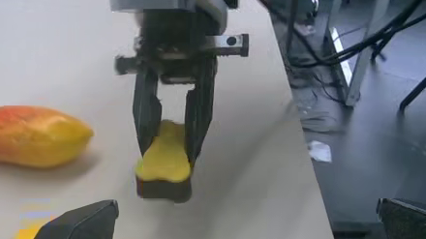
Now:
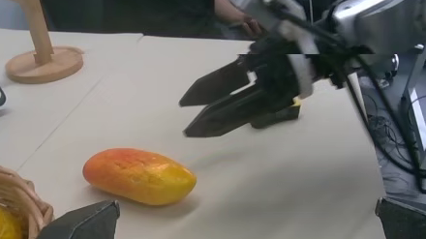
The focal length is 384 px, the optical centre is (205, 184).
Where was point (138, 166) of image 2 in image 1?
[20, 125]
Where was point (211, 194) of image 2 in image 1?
[115, 148]
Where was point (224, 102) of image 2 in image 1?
moved
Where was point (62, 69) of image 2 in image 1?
out of view
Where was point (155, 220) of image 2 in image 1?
[51, 185]
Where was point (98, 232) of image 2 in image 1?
on the gripper
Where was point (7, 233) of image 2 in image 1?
out of view
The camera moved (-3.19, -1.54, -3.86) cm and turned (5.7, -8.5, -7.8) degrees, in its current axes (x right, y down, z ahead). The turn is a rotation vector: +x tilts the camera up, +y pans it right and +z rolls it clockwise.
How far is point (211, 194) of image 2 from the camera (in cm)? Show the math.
In image 1: (115, 148)
Lens distortion: small
Corrected for the turn = (115, 148) rotated by (-5.7, 8.5, 7.8) degrees = (177, 179)
Shift in x = 177 - 211 = -34 px
Pixels from centre = 177 - 205 = -28 px
Depth = (focal length * move right - pixels from centre * move ahead) / shift = (384 * (-3.19) - (-28) * (-3.86)) / (-34) = (-1224.96 - 108.08) / (-34) = -1333.04 / (-34) = 39.2 cm
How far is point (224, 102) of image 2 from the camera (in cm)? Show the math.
In image 1: it moved, so can't triangulate
Depth: about 32.8 cm
